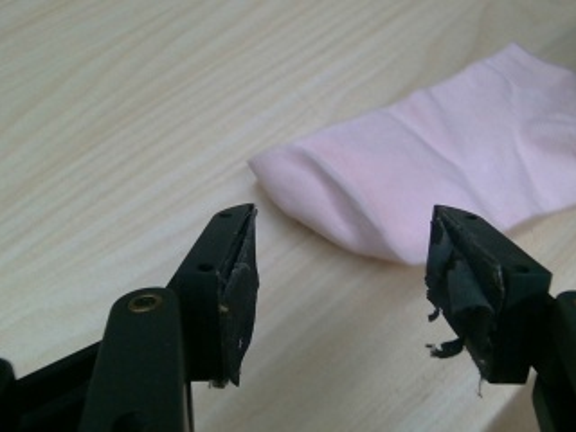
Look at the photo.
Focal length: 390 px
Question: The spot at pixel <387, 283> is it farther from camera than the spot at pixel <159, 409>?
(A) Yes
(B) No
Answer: A

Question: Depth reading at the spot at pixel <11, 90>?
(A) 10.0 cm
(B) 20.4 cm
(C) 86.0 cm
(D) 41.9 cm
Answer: B

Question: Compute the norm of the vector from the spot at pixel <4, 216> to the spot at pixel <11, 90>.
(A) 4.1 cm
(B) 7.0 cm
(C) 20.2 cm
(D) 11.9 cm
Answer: B

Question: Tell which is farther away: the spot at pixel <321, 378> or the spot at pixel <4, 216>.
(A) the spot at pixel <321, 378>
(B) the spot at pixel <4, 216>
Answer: B

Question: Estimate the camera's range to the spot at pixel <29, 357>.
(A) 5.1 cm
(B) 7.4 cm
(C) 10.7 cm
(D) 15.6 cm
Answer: D

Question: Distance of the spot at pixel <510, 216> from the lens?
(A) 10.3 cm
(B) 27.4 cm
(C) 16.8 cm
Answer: C

